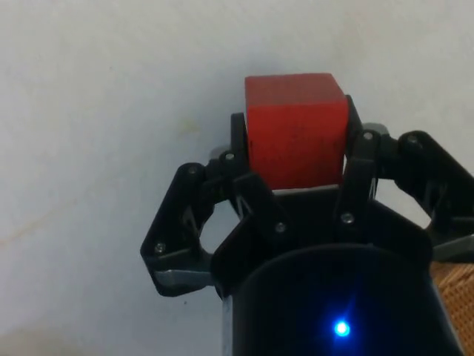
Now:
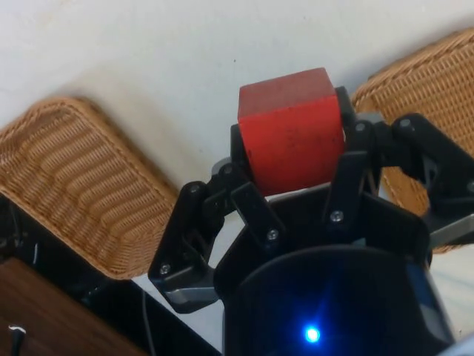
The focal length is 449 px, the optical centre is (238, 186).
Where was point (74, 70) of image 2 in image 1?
out of view
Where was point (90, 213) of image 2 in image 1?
out of view
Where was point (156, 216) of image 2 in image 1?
out of view
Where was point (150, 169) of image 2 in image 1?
out of view
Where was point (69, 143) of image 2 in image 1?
out of view
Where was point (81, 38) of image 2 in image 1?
out of view
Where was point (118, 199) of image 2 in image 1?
out of view
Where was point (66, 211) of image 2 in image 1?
out of view
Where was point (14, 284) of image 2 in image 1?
out of view
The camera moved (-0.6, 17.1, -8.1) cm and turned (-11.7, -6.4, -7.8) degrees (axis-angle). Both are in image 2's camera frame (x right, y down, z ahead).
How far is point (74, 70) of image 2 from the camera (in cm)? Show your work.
Match in image 1: out of view, so can't triangulate
Estimated depth: about 57.1 cm
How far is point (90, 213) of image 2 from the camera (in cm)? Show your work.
Match in image 1: out of view, so can't triangulate
Estimated depth: about 71.4 cm
